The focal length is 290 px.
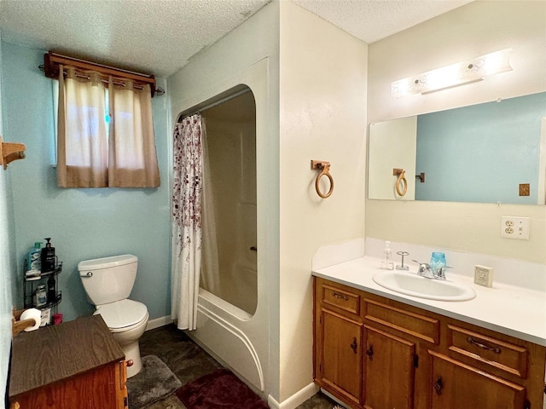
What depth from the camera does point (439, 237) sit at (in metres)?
1.81

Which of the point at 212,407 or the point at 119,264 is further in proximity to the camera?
the point at 119,264

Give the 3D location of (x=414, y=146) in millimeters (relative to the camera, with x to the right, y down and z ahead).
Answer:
(948, -386, 1923)

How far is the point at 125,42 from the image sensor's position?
2066mm

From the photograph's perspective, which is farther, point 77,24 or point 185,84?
point 185,84

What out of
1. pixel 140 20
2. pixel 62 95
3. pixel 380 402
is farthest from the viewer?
pixel 62 95

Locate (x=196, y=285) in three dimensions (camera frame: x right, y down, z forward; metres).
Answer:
(-0.62, 0.66, 2.34)

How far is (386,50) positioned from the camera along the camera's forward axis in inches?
79.7

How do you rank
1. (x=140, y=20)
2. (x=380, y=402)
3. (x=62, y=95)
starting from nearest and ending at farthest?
(x=380, y=402) < (x=140, y=20) < (x=62, y=95)

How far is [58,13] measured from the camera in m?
1.71

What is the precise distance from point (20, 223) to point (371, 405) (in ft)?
8.71

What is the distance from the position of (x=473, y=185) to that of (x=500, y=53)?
27.8 inches

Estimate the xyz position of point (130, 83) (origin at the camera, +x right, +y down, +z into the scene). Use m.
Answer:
(-1.21, -1.03, 2.45)

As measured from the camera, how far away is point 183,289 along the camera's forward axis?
231cm

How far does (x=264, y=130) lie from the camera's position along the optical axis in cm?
173

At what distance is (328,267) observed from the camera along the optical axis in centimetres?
192

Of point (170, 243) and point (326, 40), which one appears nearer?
point (326, 40)

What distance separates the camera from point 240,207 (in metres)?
3.06

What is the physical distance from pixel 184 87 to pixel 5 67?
1223mm

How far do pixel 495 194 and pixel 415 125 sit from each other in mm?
628

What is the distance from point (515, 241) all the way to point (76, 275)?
10.0ft

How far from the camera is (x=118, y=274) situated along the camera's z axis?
2293 millimetres

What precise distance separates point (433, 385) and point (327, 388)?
0.70 m
